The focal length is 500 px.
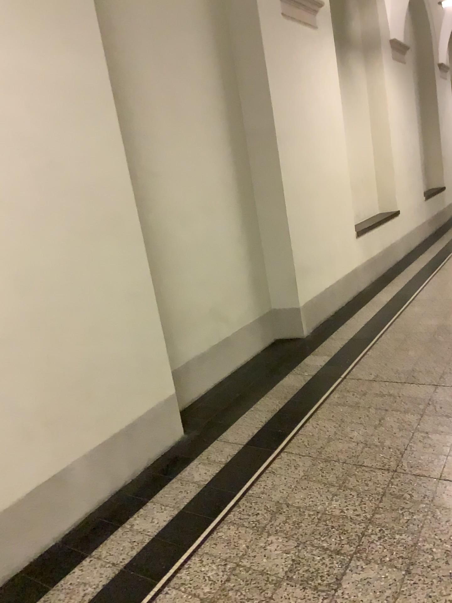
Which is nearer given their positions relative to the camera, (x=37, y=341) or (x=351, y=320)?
(x=37, y=341)

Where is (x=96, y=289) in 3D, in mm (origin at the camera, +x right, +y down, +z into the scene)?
(-661, -27, 2578)

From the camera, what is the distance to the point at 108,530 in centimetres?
234

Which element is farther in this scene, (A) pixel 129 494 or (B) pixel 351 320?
(B) pixel 351 320

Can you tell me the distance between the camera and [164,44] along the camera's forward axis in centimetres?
345

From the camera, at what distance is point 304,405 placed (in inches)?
129

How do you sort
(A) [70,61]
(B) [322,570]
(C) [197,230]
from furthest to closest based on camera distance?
1. (C) [197,230]
2. (A) [70,61]
3. (B) [322,570]

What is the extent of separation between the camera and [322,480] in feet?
7.93

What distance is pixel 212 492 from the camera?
2.48m

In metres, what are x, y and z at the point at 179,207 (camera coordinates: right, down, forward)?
(-0.33, -0.62, 3.57)

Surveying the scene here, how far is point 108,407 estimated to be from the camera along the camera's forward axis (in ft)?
8.63

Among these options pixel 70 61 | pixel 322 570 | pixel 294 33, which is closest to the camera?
pixel 322 570

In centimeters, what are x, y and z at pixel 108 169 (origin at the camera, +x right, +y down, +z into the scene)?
(-62, -67, 267)

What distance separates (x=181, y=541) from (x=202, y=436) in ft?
3.13

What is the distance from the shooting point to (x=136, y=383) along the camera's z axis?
2.82m

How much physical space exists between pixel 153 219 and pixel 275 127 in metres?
1.58

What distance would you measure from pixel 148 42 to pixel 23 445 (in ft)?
8.51

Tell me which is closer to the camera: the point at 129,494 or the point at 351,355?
the point at 129,494

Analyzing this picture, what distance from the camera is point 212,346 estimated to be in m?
3.88

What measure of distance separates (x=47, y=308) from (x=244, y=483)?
4.23 feet

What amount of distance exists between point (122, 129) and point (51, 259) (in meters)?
1.18

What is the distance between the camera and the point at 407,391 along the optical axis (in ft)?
10.4

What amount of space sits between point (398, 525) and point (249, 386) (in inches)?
70.0
